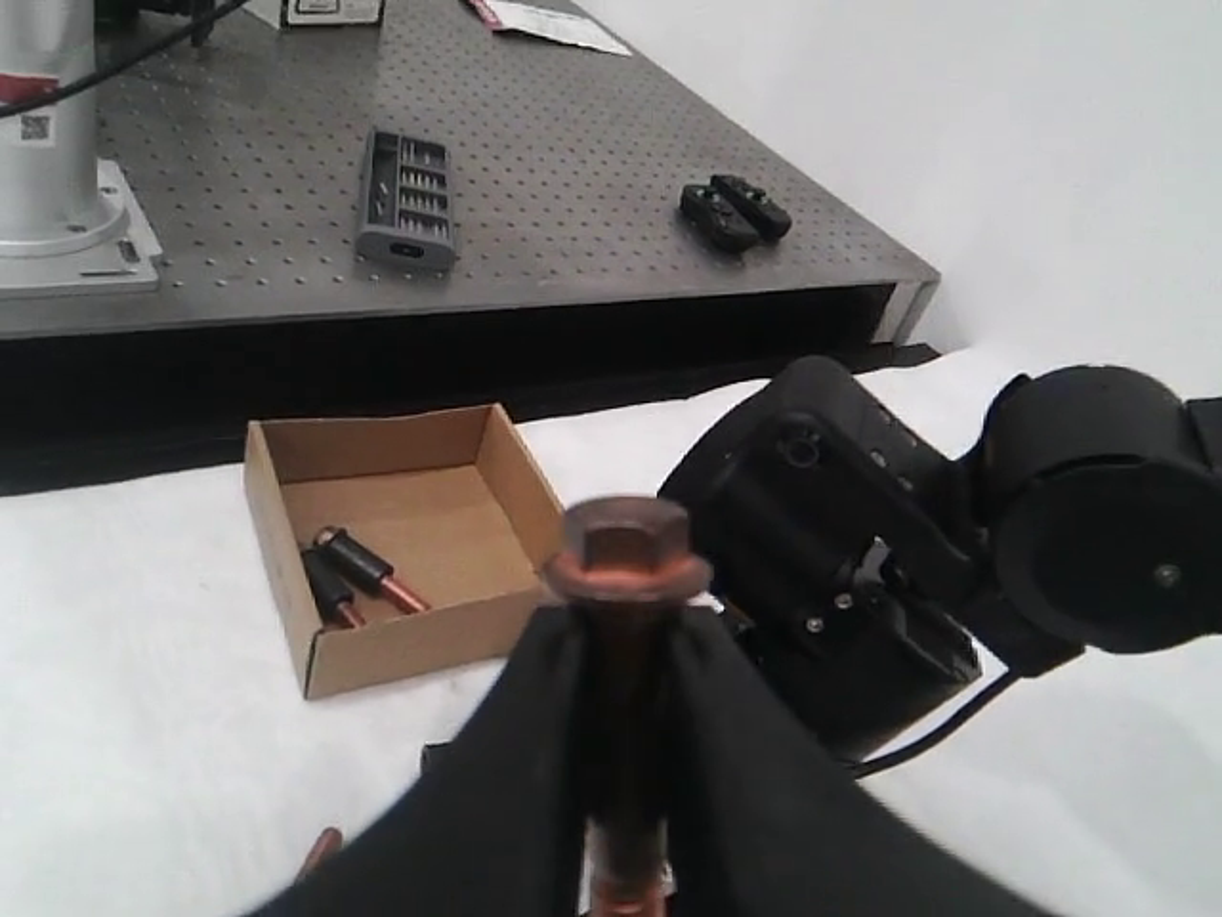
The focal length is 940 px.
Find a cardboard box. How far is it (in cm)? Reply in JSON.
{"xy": [422, 648], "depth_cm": 46.0}
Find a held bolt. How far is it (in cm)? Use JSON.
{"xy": [625, 575], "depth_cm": 10.7}
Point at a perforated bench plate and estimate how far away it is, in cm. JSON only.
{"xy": [575, 155], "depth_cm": 96.5}
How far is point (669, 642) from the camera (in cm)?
10.4
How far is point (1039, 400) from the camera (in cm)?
29.3
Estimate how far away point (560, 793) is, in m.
0.080
